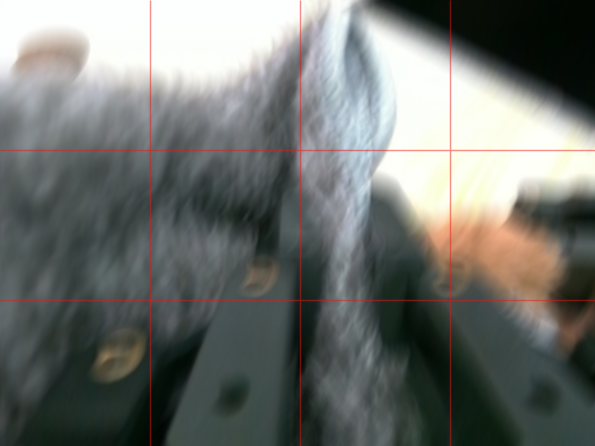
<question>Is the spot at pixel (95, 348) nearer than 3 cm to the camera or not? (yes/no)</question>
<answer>no</answer>
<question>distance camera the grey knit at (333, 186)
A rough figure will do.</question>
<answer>10 cm</answer>
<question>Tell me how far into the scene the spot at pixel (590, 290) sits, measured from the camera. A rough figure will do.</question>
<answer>14 cm</answer>
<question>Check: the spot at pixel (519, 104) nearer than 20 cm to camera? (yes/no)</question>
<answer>no</answer>
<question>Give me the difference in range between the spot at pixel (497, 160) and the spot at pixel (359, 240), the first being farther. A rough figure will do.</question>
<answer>20 cm</answer>
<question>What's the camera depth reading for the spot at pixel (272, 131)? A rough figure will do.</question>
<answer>11 cm</answer>
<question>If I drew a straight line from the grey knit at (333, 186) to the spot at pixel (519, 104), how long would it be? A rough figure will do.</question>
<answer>32 cm</answer>
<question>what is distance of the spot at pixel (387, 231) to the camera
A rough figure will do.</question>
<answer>9 cm</answer>
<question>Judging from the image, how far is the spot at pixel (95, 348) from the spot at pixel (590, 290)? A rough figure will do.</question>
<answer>16 cm</answer>
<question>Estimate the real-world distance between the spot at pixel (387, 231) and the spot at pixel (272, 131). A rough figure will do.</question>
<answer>4 cm</answer>
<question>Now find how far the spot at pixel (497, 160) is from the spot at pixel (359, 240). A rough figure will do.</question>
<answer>25 cm</answer>
